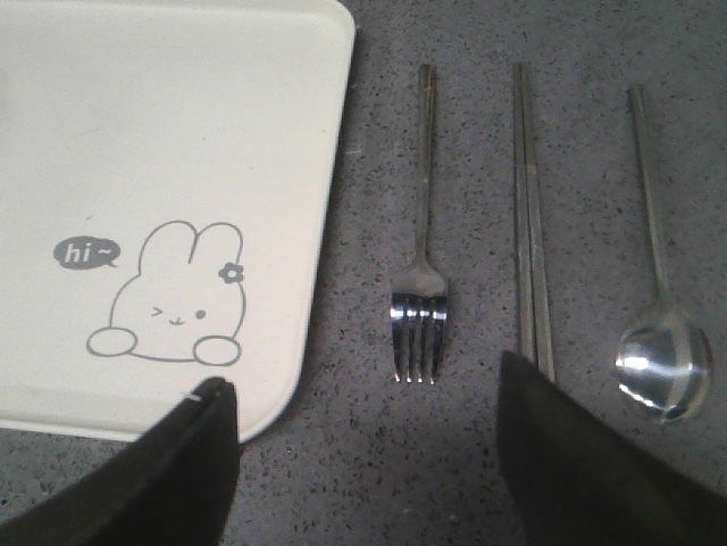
Query: A person stands in front of the camera, facing it. Which of their hands, left or right, is farther from the rabbit drawing?
Result: left
Query: After turning this image 90 degrees to the left, is the rabbit drawing in the bottom or top half?
Result: bottom
Query: After turning this image 90 degrees to the right, is the tray seen at 170,127 in the top or bottom half?
Result: top
